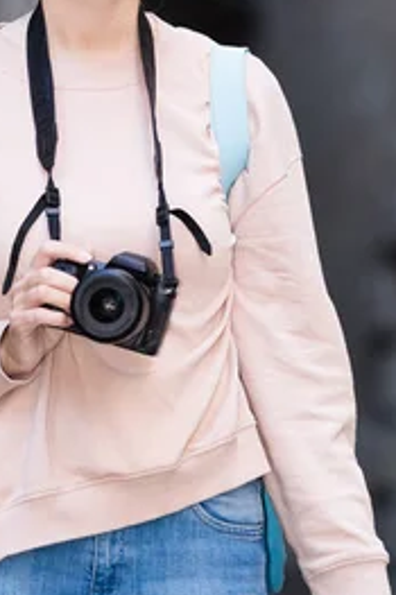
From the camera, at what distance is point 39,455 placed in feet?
13.2

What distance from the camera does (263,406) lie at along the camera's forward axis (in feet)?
13.8

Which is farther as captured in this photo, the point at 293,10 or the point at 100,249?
the point at 293,10

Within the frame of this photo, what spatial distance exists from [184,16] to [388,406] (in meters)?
4.04

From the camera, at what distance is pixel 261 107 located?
428cm

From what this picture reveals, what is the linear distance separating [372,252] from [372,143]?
0.48m

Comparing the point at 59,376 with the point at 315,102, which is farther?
the point at 315,102

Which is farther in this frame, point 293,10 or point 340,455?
point 293,10

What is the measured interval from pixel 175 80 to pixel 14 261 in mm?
319

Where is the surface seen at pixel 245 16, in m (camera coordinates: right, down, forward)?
(0.23, -1.38, 20.68)

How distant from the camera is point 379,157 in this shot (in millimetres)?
17947

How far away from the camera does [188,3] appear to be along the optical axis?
2068 centimetres

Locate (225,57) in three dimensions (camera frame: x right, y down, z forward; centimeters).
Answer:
(3, -25, 432)

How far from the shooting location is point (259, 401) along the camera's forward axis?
165 inches

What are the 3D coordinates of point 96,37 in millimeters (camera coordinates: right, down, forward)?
(-104, -265, 4271)

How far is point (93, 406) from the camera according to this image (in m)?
4.03

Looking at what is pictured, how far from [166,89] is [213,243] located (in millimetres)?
228

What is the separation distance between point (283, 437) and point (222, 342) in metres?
0.11

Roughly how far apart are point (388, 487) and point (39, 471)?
13.4 metres

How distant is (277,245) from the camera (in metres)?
4.24

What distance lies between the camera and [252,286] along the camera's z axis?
424 centimetres
